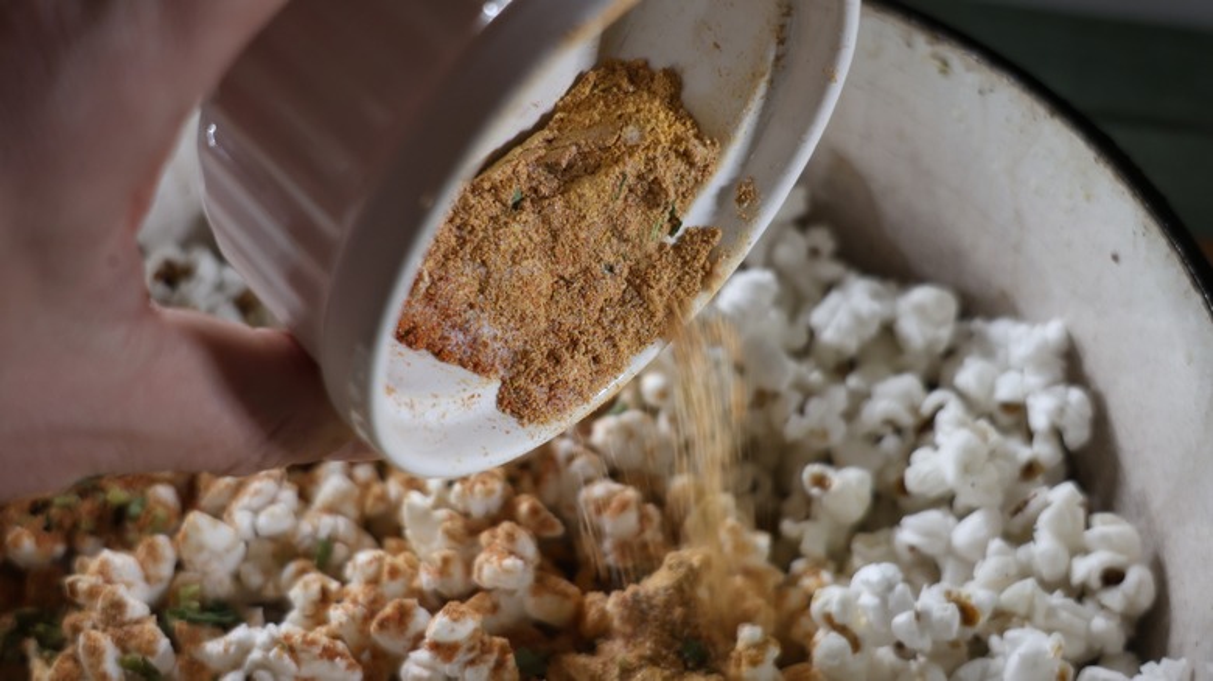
(1) Work out how far the seasoned popcorn piece at x=128, y=571 is from the camera's viewpoint. Give it in centimeters.
Solution: 39 centimetres
(2) How far from the green herb fleck at x=207, y=614 is the point at x=638, y=347 (centimeters)?
Solution: 10 centimetres
(3) What's the depth of the green herb fleck at x=207, y=614 in this frame (centimeters)?
Solution: 40 centimetres
(4) Is it the case that the point at x=336, y=572 lies farther from the camera than the point at x=439, y=377? Answer yes or no.
Solution: Yes
